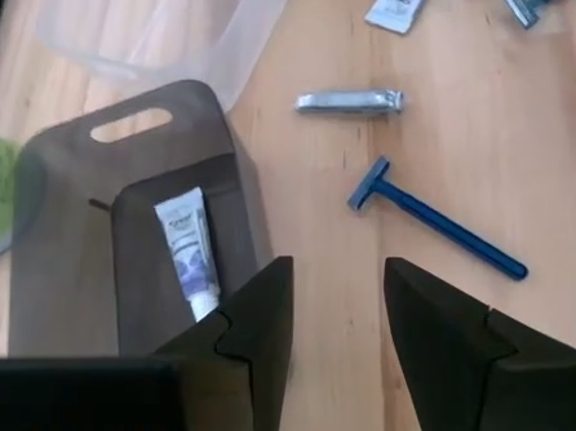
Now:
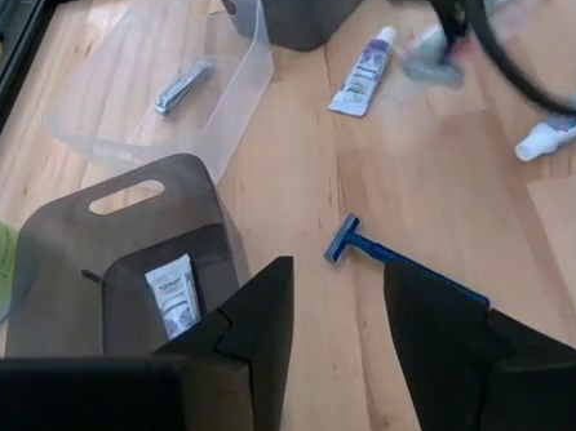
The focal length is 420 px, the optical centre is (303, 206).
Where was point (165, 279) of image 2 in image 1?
[176, 215]
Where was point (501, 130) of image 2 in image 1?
[575, 63]
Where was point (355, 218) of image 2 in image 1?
[386, 163]
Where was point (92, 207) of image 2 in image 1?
[94, 134]
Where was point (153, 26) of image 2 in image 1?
out of view
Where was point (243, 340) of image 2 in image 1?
on the gripper
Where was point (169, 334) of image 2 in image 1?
[180, 277]
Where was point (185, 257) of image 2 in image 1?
[196, 191]
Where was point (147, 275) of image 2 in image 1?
[157, 208]
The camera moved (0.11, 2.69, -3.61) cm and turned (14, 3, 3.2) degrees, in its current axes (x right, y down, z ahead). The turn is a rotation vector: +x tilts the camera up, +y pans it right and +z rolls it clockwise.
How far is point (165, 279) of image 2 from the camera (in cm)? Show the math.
In image 1: (176, 215)
Lens distortion: small
With the camera's turn undone = (176, 215) rotated by (-14, -3, -3.2) degrees = (150, 330)
Disparity in y = 330 - 279 = 51 px
Pixels from centre = 330 - 206 = 124 px
Depth = (focal length * move down - pixels from centre * move ahead) / disparity = (420 * 2.69 - 124 * (-3.61)) / 51 = (1129.8 - (-447.64)) / 51 = 1577.44 / 51 = 30.9 cm
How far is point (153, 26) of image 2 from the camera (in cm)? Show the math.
In image 1: out of view, so can't triangulate
Estimated depth ≈ 53.4 cm
